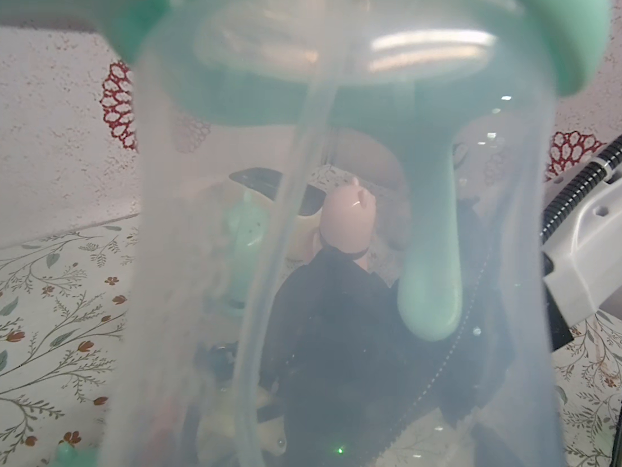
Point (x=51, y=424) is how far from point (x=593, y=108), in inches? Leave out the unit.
31.3

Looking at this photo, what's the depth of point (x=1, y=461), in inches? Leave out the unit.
13.1

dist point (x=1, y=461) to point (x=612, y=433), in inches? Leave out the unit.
24.1

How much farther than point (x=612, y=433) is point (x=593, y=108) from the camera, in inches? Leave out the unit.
5.9

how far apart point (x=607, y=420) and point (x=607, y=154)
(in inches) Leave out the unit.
15.2

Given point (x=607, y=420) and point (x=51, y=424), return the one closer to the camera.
point (x=51, y=424)

